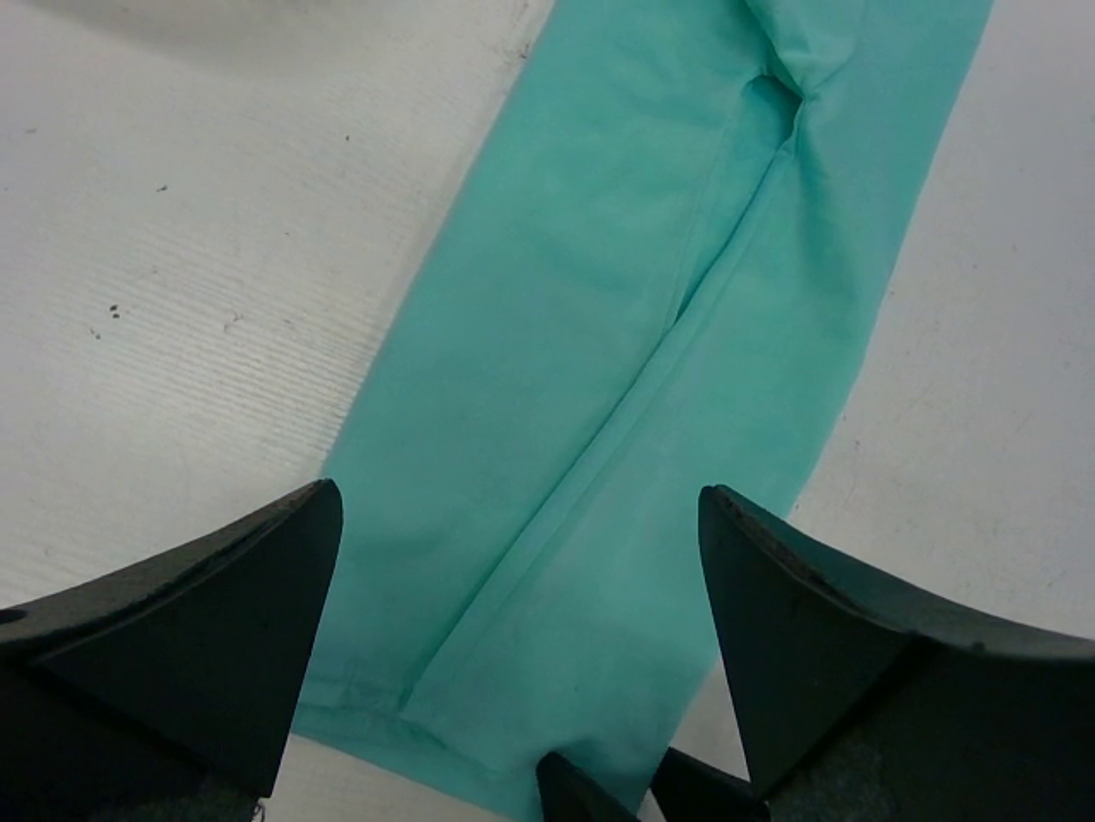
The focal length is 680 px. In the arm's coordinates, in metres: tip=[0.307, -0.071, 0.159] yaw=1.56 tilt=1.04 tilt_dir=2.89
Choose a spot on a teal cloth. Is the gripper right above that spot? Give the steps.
Teal cloth: pixel (633, 326)
Where the gripper would land: (412, 494)
Offset right in the picture ≈ 0.103 m
Offset up in the picture ≈ 0.081 m
Picture right, in the arm's axes = (cos(yaw), sin(yaw)) = (cos(1.56), sin(1.56)) = (0.011, 1.000)
Picture up, in the arm's axes = (-sin(yaw), cos(yaw)) = (-1.000, 0.011)
Move = offset right × picture right + offset up × picture up = 0.103 × (0.011, 1.000) + 0.081 × (-1.000, 0.011) = (-0.080, 0.104) m
New position = tip + move = (0.307, -0.071) + (-0.080, 0.104) = (0.227, 0.033) m
Distance to move = √((-0.080)² + 0.104²) = 0.131 m
Lined up (within 0.02 m)? 0.131 ≥ 0.02, so no
